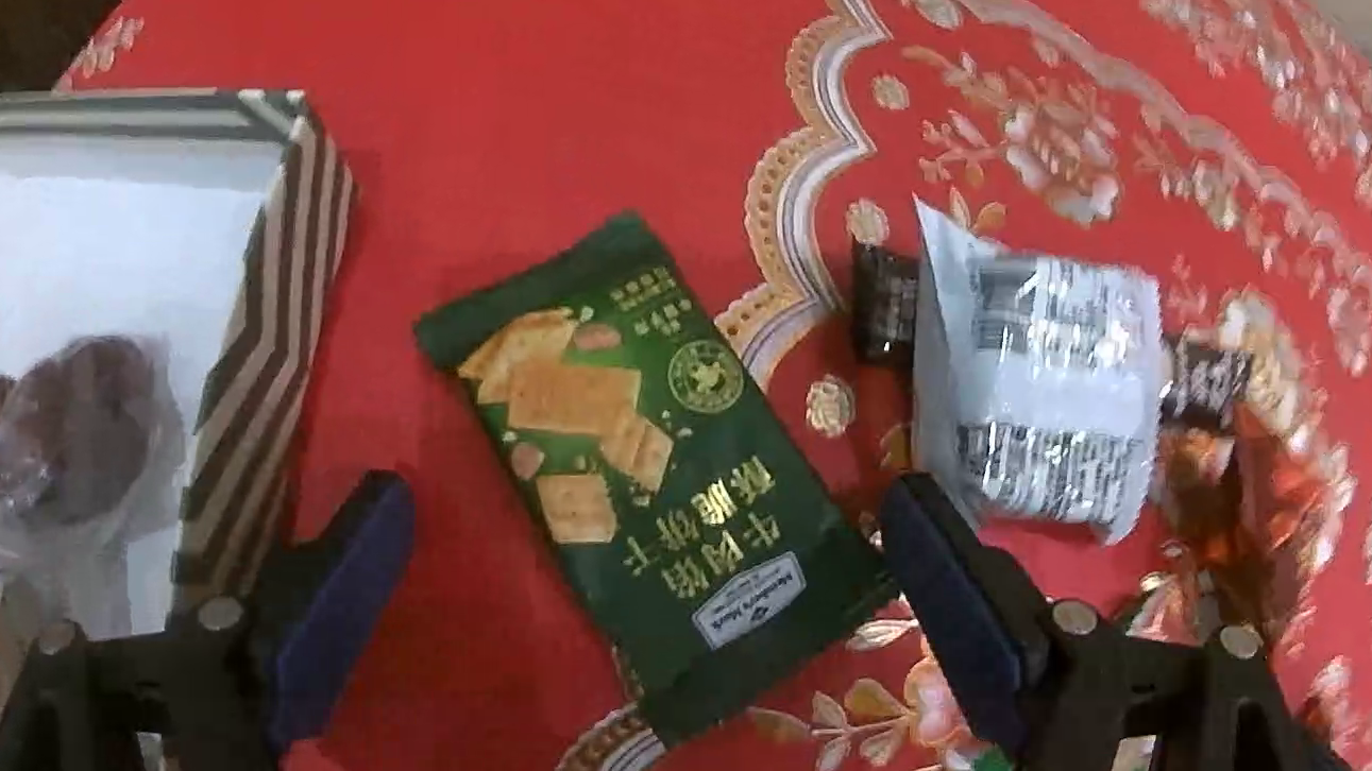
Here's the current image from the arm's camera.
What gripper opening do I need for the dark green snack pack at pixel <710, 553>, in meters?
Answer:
0.046 meters
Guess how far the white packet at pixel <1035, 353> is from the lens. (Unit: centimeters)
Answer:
10.4 centimeters
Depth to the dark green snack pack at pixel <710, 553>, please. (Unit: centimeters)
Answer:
10.7 centimeters
